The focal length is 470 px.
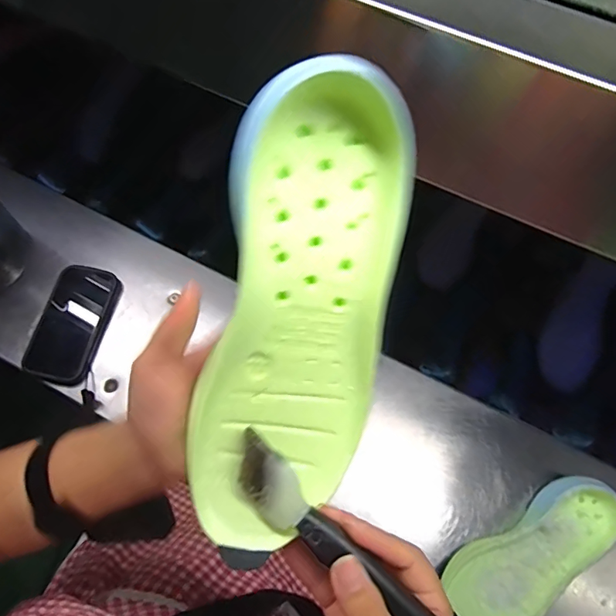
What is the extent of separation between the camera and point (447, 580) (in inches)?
18.37

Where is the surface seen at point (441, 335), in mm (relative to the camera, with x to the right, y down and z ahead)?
(185, 40, 665)

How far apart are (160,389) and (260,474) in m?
0.070

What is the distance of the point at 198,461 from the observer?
251 millimetres

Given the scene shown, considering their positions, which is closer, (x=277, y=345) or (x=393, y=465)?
(x=277, y=345)

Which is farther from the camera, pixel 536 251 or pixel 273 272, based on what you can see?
pixel 536 251

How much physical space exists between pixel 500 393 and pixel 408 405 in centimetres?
15.4

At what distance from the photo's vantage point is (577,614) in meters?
0.487

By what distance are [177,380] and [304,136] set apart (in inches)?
5.46

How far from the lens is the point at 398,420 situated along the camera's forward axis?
22.41 inches

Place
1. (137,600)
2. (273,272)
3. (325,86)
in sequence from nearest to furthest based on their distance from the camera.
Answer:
(325,86)
(273,272)
(137,600)

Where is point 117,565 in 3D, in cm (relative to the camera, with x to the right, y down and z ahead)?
(-19.2, 26.0, 45.5)

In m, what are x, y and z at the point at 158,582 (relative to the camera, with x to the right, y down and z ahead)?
(-0.138, 0.253, 0.416)

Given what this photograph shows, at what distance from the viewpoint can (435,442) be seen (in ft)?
1.827

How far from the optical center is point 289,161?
23.0cm

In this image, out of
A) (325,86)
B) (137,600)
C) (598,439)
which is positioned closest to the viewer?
(325,86)

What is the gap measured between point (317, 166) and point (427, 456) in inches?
16.66

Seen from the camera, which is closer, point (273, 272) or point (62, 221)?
point (273, 272)

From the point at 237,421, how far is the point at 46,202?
1.970 feet

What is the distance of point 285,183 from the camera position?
0.231m

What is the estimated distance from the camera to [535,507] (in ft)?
1.700

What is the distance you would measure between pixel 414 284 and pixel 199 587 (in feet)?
1.470

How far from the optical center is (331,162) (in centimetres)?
23.1
